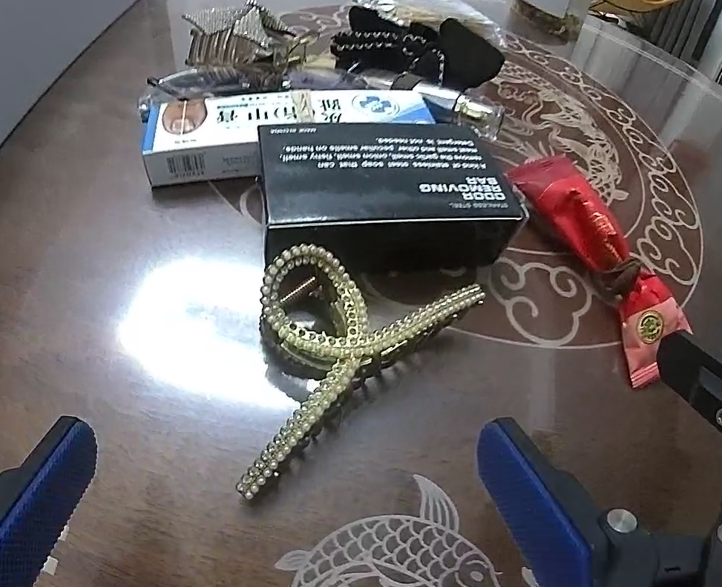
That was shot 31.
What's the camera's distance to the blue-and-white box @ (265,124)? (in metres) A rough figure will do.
0.20 meters
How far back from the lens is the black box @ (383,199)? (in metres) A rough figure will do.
0.18 meters
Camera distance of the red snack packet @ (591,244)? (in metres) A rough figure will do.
0.21 meters
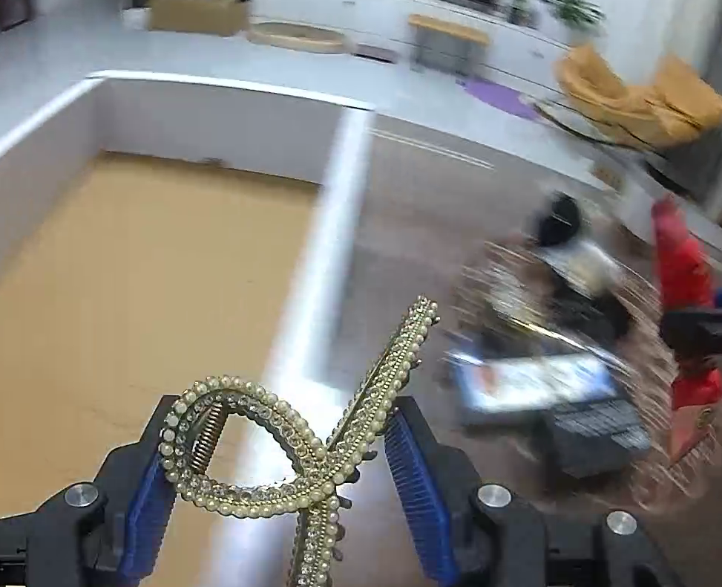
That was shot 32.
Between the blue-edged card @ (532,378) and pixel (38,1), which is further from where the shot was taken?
pixel (38,1)
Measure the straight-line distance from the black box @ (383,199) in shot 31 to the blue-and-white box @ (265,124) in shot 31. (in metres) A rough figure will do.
0.07 meters
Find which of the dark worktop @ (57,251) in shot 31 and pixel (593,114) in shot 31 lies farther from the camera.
pixel (593,114) in shot 31
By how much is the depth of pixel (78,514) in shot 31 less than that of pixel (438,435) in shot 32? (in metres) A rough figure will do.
0.21 meters
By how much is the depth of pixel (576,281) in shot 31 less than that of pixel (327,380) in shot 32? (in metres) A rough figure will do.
0.12 meters
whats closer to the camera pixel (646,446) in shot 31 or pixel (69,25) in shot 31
pixel (646,446) in shot 31
